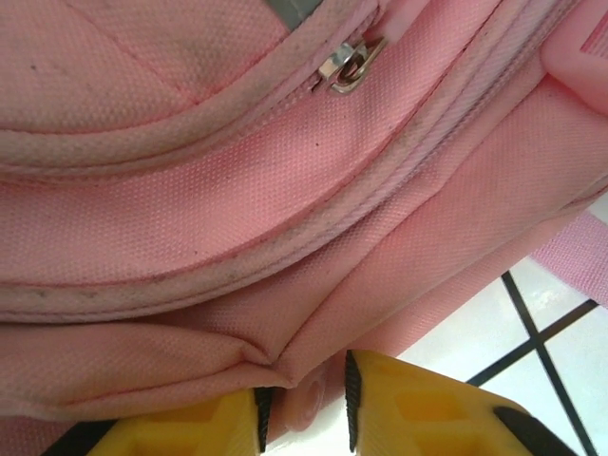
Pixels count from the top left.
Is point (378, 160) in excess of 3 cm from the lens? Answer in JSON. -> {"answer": true}
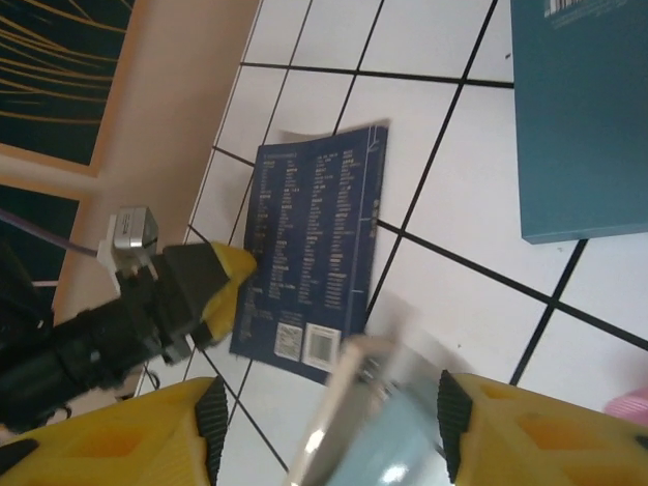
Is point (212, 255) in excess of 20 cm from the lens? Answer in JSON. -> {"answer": true}
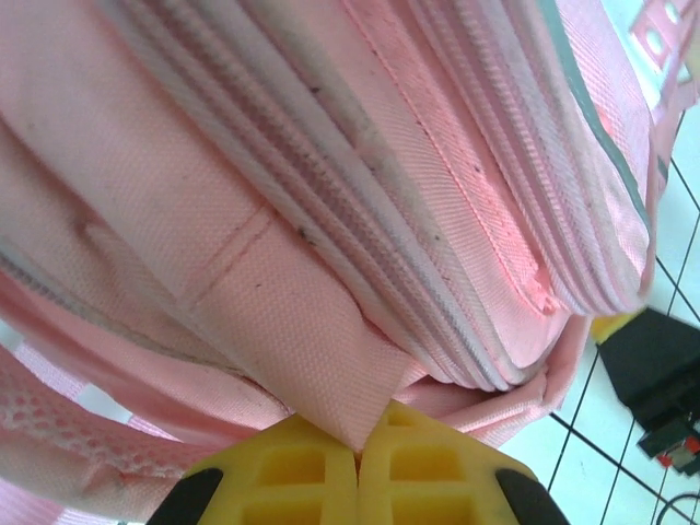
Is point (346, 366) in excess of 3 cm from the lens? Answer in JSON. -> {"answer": true}
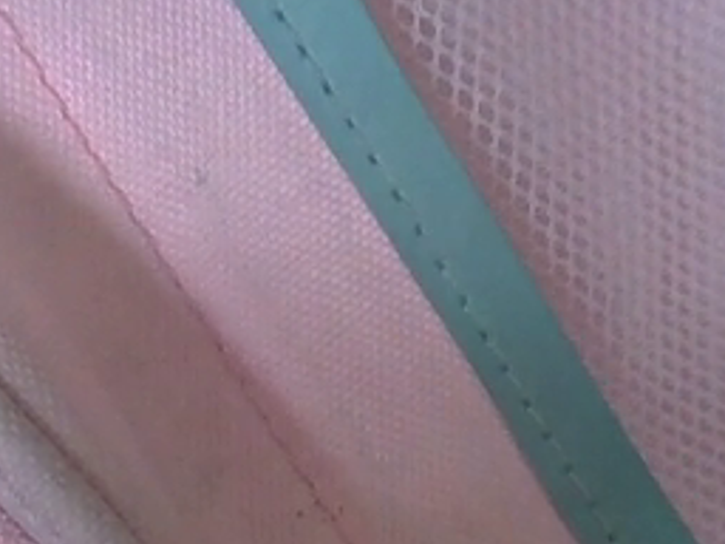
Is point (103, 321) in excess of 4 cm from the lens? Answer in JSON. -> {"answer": true}
